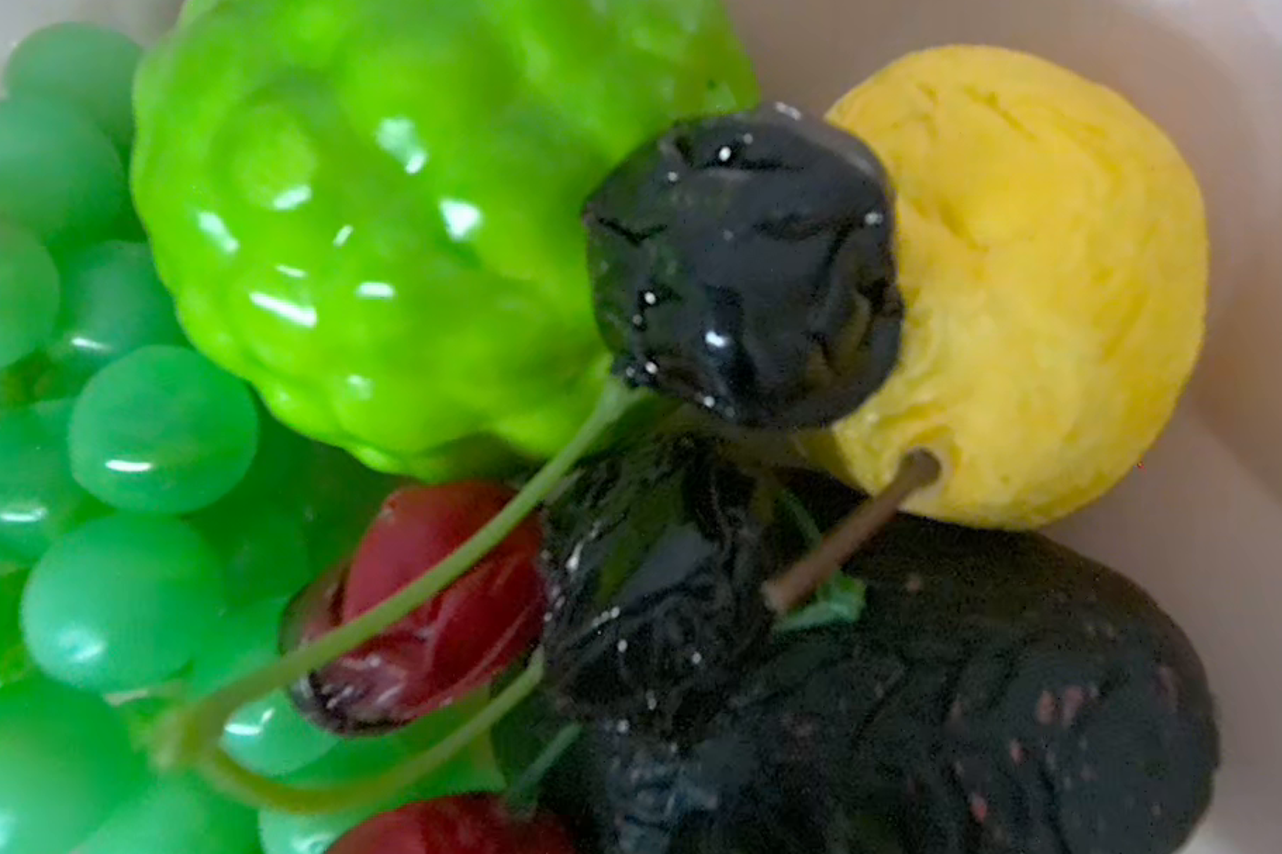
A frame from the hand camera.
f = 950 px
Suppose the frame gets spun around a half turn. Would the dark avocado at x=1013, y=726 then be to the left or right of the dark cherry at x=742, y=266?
Left
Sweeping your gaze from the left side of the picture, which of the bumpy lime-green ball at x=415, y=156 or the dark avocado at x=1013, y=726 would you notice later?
The dark avocado
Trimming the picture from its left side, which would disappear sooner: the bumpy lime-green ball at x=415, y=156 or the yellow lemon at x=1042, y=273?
The bumpy lime-green ball
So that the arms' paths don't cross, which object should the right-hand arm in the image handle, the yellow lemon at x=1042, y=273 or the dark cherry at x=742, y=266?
The yellow lemon
